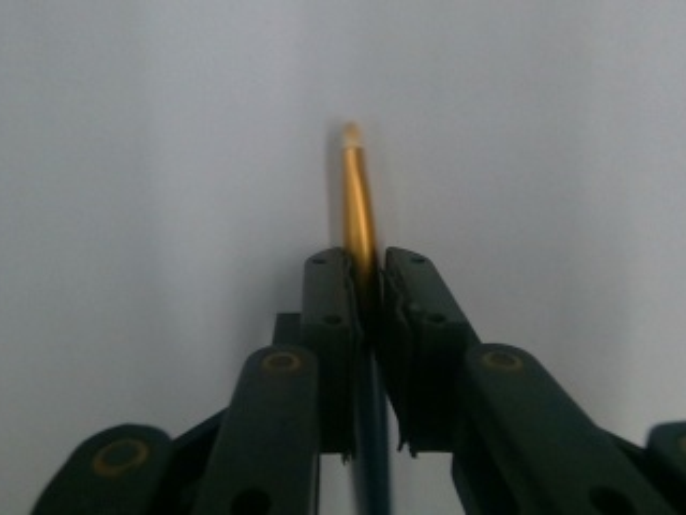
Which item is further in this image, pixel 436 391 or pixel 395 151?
pixel 395 151

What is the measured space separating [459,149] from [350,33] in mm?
36

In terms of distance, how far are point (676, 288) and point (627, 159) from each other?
0.123 ft

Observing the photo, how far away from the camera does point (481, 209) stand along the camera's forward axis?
11.3 centimetres

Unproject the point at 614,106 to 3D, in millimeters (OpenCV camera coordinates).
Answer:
(64, -36, 112)

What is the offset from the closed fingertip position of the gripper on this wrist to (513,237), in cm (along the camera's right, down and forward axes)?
(3.7, -1.1, 0.2)

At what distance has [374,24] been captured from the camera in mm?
102

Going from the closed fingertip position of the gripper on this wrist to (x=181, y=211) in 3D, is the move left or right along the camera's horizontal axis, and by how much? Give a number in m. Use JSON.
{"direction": "left", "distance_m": 0.041}

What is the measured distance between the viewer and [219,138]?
102mm

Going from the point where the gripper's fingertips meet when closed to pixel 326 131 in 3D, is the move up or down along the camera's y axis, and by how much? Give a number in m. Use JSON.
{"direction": "up", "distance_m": 0.035}

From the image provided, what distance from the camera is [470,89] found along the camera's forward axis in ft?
0.351

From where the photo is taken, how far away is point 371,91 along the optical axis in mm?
104

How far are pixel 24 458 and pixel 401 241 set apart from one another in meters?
0.106

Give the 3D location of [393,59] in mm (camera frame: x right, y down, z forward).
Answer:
(11, -44, 104)

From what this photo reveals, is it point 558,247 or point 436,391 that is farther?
point 558,247

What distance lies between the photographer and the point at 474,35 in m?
0.105

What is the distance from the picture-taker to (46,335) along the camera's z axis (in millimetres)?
105

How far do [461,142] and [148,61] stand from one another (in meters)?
0.071

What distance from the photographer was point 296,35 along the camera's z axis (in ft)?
0.329

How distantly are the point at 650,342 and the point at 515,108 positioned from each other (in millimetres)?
73

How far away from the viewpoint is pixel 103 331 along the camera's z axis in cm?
10.7

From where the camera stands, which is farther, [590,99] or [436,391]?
[590,99]

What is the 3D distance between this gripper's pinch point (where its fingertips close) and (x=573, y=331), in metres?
0.057

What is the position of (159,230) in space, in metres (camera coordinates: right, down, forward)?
(-0.042, -0.006, 0.104)

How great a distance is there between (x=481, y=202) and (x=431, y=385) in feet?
0.174
